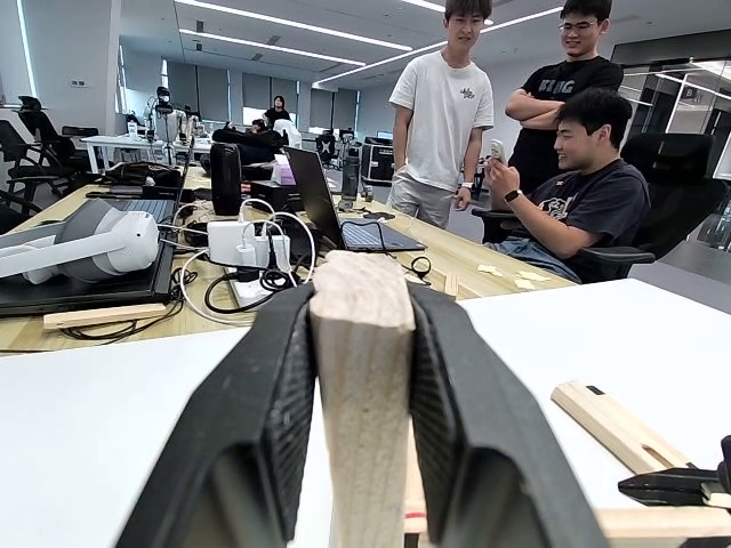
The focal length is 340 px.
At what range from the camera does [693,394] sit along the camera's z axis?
0.432 meters

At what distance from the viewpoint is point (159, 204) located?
1.050 metres

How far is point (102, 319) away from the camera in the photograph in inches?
18.08

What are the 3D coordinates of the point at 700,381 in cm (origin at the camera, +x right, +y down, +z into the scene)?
(44.9, 13.0, 45.9)

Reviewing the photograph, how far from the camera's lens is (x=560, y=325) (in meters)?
0.575

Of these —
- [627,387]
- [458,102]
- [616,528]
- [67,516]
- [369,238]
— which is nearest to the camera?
[616,528]

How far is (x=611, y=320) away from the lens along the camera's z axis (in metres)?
0.614

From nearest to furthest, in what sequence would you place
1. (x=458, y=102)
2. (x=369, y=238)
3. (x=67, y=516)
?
(x=67, y=516)
(x=369, y=238)
(x=458, y=102)

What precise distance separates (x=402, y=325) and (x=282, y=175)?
1.206 m

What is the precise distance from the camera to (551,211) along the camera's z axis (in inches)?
47.07

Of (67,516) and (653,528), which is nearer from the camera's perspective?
(653,528)

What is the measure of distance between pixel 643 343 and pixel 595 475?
1.130 feet

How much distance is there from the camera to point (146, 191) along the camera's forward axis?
46.25 inches

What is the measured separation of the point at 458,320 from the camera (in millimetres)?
73

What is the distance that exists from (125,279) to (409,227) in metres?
0.825

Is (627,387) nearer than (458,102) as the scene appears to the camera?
Yes

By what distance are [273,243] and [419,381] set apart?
1.837ft

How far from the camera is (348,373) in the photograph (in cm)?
7.9

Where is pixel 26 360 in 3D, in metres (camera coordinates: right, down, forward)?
(-0.370, 0.084, 0.376)

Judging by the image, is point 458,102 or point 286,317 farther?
point 458,102

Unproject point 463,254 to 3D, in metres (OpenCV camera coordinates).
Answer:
(0.266, -0.082, 0.925)

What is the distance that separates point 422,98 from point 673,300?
4.141ft

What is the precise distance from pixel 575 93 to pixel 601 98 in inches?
16.30
